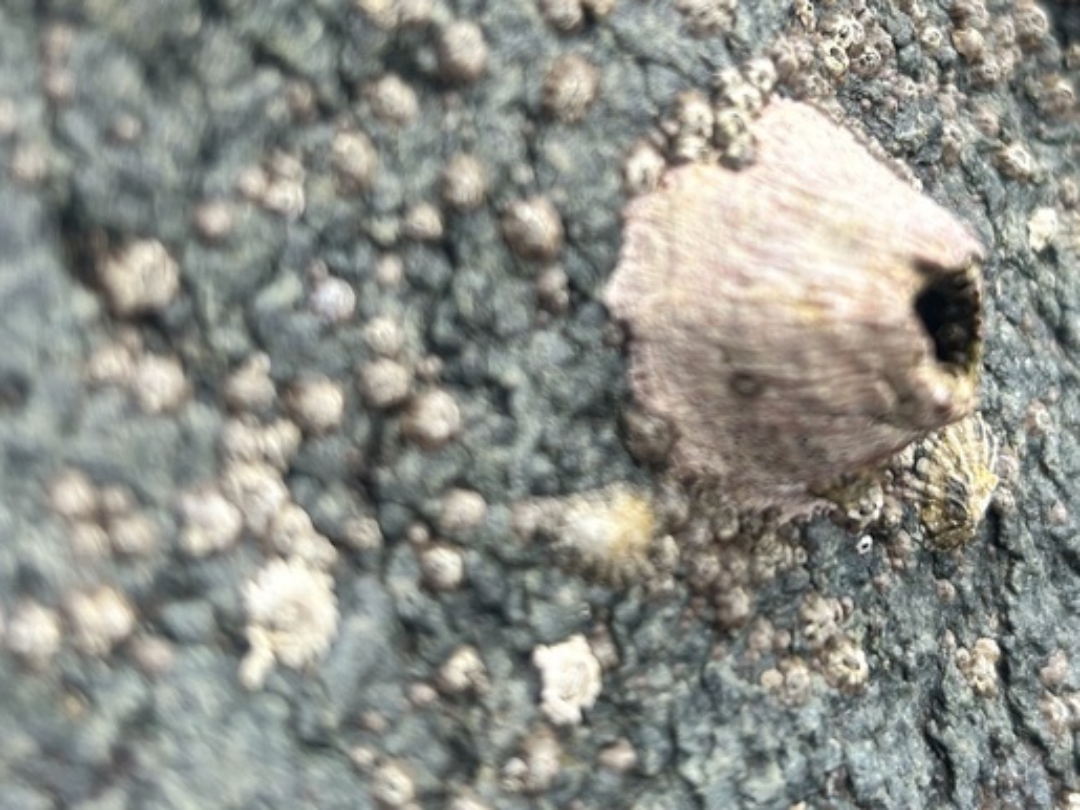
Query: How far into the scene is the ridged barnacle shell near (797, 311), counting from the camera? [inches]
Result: 6.4
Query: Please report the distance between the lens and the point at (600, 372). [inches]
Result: 6.6
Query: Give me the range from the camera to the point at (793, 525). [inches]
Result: 6.9
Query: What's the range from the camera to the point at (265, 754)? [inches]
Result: 6.0
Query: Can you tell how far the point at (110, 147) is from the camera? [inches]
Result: 5.9
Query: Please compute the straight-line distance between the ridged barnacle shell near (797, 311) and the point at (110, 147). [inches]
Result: 1.7
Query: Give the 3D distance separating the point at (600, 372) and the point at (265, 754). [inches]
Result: 1.3
